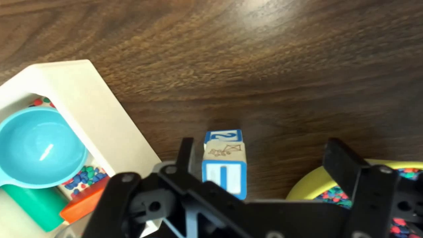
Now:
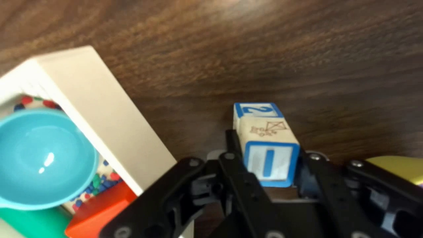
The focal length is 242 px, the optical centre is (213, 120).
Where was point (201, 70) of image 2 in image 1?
[177, 79]
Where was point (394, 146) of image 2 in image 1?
[364, 152]
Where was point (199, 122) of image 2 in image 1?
[177, 124]
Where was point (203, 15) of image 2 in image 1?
[177, 33]
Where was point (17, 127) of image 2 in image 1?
[26, 122]
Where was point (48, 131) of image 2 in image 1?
[51, 127]
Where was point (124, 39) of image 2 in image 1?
[114, 54]
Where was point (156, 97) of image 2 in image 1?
[140, 102]
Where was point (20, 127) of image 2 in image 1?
[29, 122]
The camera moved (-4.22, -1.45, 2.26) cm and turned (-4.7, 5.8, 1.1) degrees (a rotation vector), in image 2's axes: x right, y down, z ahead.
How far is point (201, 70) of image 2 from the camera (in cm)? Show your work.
In image 1: (177, 79)
Lens distortion: small
Without the rotation = (177, 79) rotated by (4.7, -5.8, -1.1) degrees = (150, 58)
Parallax in x = 150 - 201 = -51 px
Pixels from centre = 150 - 213 = -63 px
Depth = (focal length * move right - pixels from centre * move ahead) / parallax = (242 * (-4.22) - (-63) * 2.26) / (-51) = (-1021.24 - (-142.38)) / (-51) = -878.86 / (-51) = 17.2 cm
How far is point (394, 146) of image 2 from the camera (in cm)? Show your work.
In image 1: (364, 152)
Lens distortion: small
Without the rotation = (364, 152) rotated by (4.7, -5.8, -1.1) degrees = (331, 128)
Parallax in x = 331 - 394 = -63 px
Pixels from centre = 331 - 213 = 118 px
Depth = (focal length * move right - pixels from centre * move ahead) / parallax = (242 * (-4.22) - 118 * 2.26) / (-63) = (-1021.24 - 266.68) / (-63) = -1287.92 / (-63) = 20.4 cm
